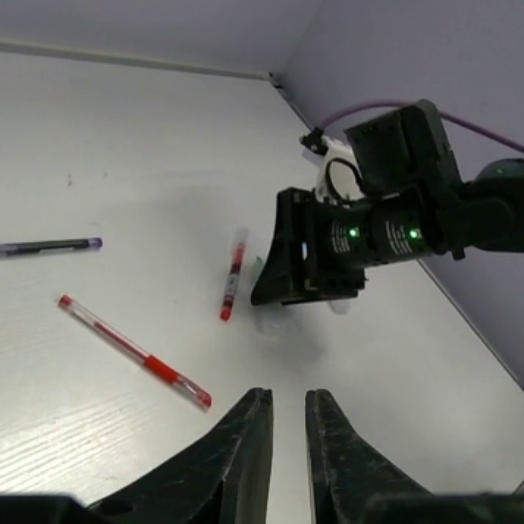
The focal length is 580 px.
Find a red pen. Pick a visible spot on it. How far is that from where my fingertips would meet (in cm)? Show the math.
Where the fingertips would meet: at (286, 398), depth ~ 14.9 cm
Red pen: at (179, 382), depth ~ 47.6 cm
Ahead = object depth - fingertip depth = 47.6 - 14.9 = 32.7 cm
Right of the fingertips ~ -10.1 cm
Down from the fingertips ~ 2.2 cm
Distance = sqrt(ahead**2 + right**2 + down**2) = sqrt(32.7**2 + (-10.1)**2 + 2.2**2) = 34.3 cm
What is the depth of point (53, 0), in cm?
64.0
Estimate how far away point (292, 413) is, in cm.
53.5
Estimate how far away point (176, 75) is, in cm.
77.3
